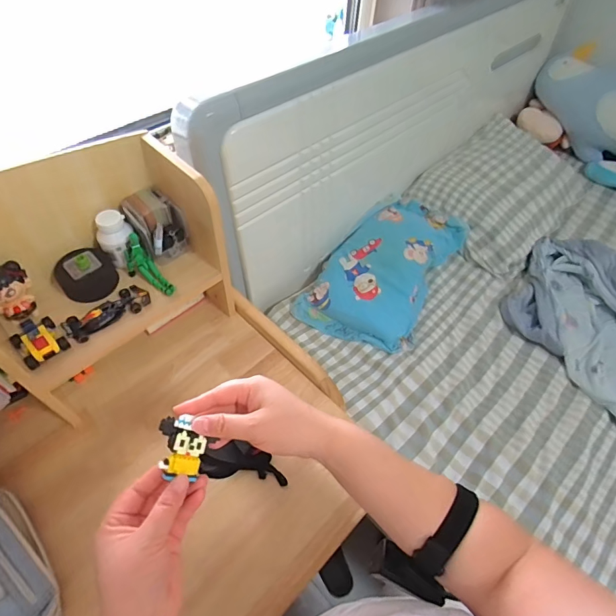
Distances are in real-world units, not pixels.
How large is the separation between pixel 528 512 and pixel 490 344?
14.70 inches

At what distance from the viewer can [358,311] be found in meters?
0.96

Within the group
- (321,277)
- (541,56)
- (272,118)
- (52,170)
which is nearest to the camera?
(52,170)

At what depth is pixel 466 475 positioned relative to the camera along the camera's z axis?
785 mm

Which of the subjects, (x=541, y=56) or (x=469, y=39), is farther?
(x=541, y=56)

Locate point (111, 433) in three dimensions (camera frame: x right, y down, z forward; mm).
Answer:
(-311, 199, 642)

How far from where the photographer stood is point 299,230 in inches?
38.21

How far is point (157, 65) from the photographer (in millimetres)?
1305

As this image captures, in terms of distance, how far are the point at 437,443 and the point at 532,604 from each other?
55.1 centimetres

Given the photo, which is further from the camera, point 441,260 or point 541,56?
point 541,56

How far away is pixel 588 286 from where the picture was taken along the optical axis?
1126 millimetres

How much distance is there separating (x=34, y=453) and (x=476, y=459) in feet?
2.58

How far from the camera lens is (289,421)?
367 mm

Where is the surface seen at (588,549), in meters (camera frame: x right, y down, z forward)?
(0.513, 0.442, 0.743)

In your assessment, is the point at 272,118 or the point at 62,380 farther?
the point at 272,118

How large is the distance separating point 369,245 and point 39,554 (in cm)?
86.1

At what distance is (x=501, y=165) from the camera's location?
4.114ft

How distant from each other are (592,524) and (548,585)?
62.4cm

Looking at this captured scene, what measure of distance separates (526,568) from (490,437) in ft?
1.90

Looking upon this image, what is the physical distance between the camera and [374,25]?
1.10m

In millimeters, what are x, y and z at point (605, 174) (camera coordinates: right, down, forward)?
(1108, -496, 1515)

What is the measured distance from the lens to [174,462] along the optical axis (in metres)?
0.37

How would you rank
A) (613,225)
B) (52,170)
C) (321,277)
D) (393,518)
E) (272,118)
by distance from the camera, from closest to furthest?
1. (393,518)
2. (52,170)
3. (272,118)
4. (321,277)
5. (613,225)
